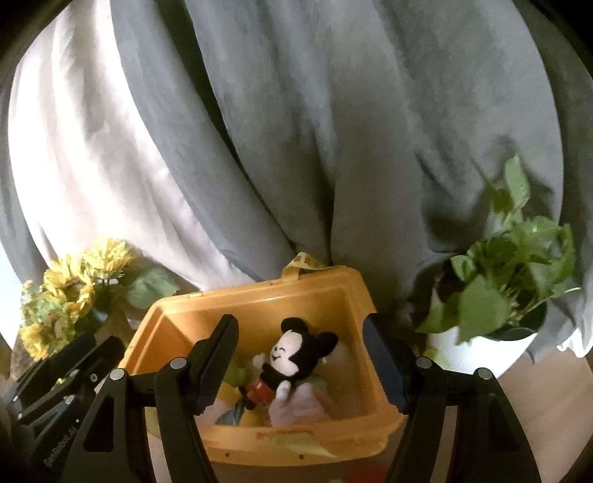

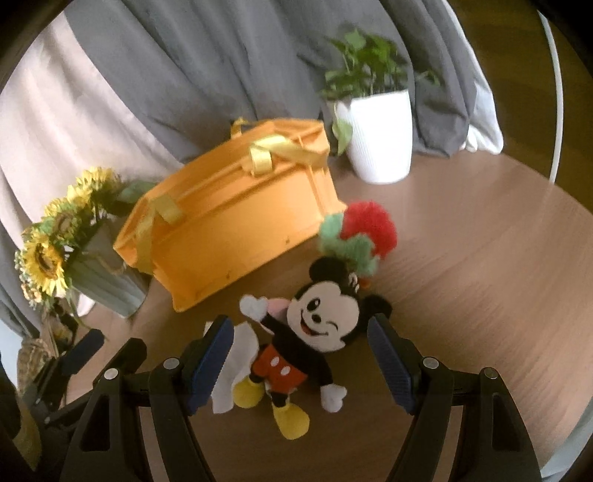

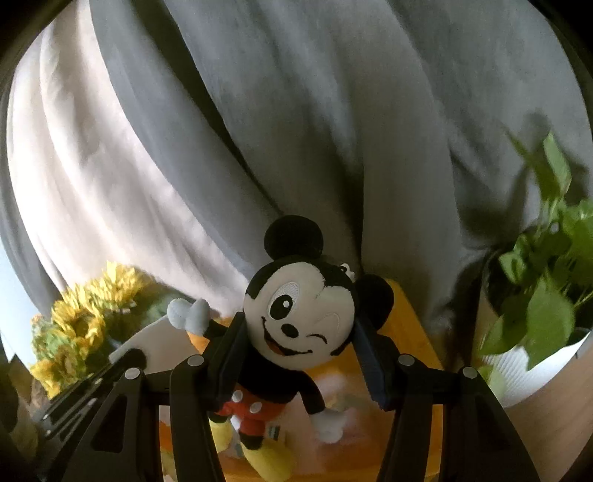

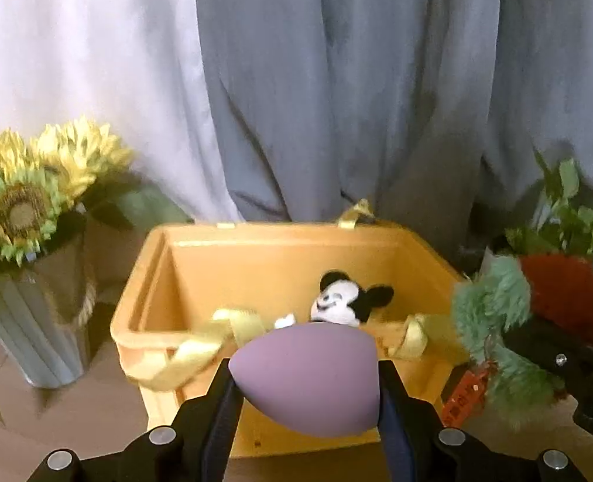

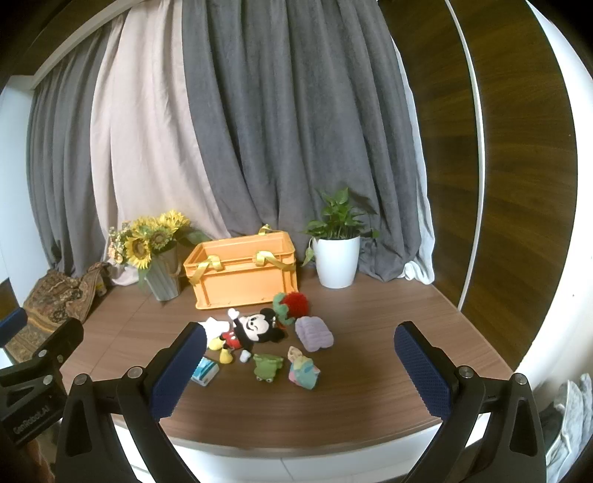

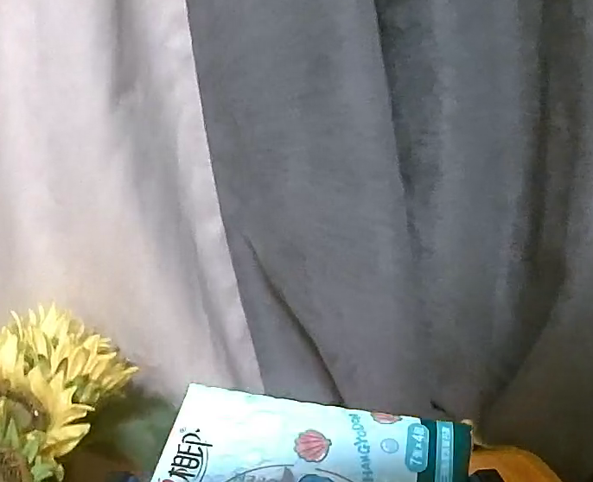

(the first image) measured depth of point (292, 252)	305 mm
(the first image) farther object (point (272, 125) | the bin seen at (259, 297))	The bin seen at (259, 297)
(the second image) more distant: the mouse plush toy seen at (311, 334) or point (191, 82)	Point (191, 82)
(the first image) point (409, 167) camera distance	192 mm
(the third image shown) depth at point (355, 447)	135 mm
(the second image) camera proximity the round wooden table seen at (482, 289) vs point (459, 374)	Point (459, 374)
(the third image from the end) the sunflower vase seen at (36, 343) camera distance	272 mm
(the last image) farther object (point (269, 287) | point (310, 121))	Point (269, 287)
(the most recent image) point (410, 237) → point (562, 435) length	211 mm
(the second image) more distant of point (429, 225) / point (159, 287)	Point (159, 287)
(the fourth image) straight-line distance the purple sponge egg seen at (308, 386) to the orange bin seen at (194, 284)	307 mm
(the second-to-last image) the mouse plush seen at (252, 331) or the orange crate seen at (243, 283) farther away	The orange crate
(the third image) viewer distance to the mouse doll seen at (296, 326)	93 mm
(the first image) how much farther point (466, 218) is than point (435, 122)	47 mm
